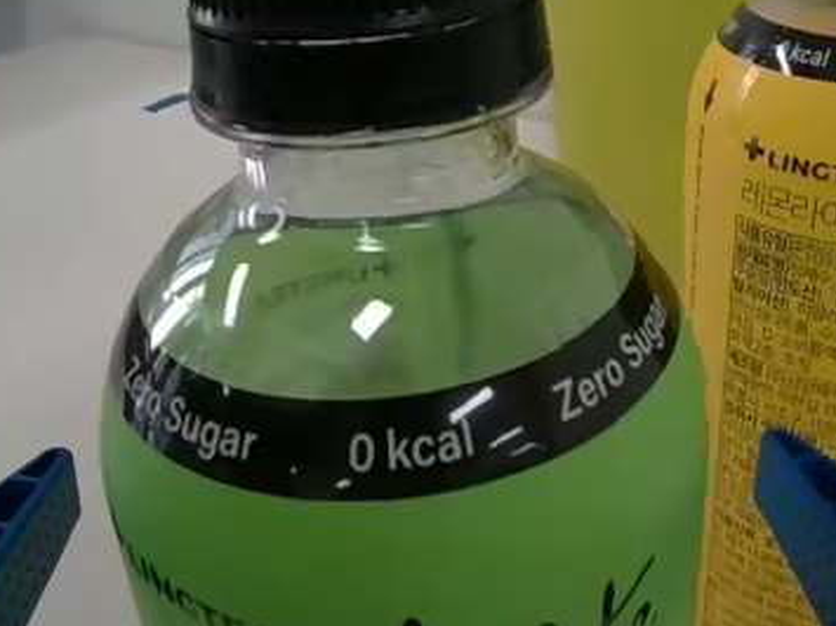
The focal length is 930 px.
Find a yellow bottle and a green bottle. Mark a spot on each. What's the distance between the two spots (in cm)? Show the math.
Yellow bottle: pixel (834, 224), depth ≈ 14.5 cm
Green bottle: pixel (403, 490), depth ≈ 7.1 cm
Gap across the image ≈ 6.9 cm
Depth gap = 14.5 − 7.1 = 7.4 cm
Straight-line distance = √(gap across the image² + depth gap²) = √(6.9² + 7.4²) = 10.1 cm
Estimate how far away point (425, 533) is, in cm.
7.0
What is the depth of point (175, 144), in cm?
60.6
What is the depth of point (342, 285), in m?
0.077
